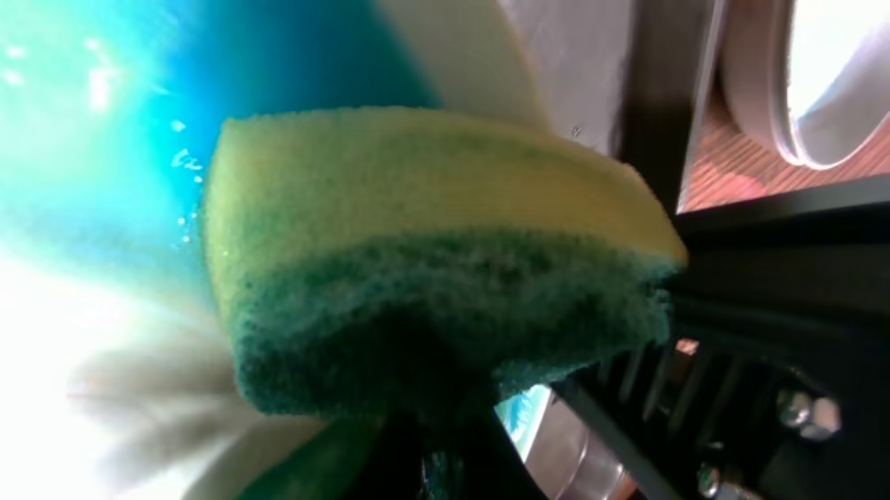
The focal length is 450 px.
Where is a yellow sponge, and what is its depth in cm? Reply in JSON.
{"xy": [433, 250], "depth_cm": 6.2}
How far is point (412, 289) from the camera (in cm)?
6.5
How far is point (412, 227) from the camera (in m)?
0.061
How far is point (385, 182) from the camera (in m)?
0.064
